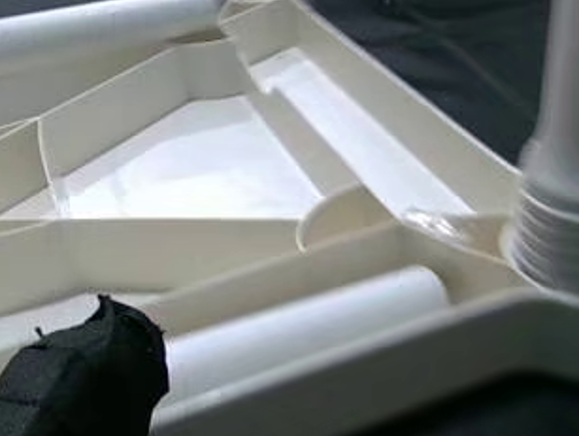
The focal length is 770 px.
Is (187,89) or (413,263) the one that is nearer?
(413,263)

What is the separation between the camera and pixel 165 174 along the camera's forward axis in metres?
0.348

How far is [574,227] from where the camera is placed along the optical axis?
19.7cm

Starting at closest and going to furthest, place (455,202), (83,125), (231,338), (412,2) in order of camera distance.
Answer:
(231,338), (455,202), (83,125), (412,2)

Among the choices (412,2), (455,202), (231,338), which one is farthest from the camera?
(412,2)

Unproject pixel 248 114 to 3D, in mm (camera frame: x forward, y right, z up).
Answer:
(391, -20, 52)

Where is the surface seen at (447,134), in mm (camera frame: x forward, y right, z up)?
(302, 63, 33)

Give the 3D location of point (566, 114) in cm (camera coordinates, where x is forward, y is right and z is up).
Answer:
(19.2, 7.1, 2.6)

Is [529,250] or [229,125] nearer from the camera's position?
[529,250]

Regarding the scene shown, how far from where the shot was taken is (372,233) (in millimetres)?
241

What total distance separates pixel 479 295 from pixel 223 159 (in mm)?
165

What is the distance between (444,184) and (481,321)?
0.353ft

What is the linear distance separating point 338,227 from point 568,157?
0.292 feet

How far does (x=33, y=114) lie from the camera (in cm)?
39.2

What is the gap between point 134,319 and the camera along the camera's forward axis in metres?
0.097

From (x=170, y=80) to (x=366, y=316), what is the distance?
8.76 inches

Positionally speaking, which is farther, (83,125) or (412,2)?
(412,2)

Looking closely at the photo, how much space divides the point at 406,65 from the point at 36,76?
19.4cm

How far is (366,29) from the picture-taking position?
48.9 cm

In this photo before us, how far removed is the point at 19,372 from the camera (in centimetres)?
8.1

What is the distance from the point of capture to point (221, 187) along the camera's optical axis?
333 mm

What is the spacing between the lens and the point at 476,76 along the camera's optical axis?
406 mm

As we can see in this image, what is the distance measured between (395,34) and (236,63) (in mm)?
116
